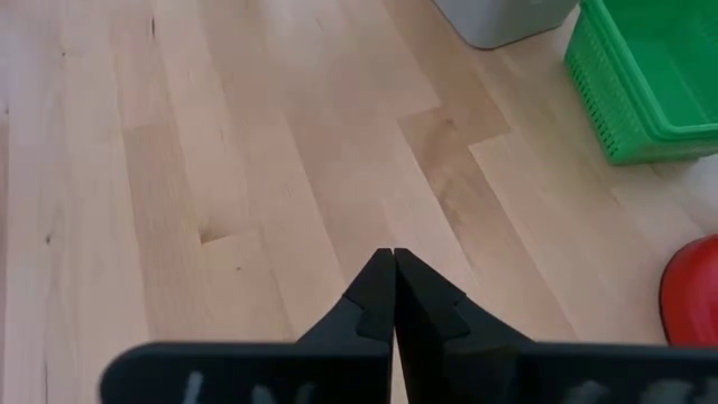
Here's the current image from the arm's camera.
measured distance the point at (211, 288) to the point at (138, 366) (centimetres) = 25.0
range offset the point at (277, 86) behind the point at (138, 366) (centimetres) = 30.9
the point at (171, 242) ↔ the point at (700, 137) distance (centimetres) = 39.5
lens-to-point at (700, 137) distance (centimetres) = 25.6
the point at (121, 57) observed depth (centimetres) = 35.3
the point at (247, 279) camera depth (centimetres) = 26.8
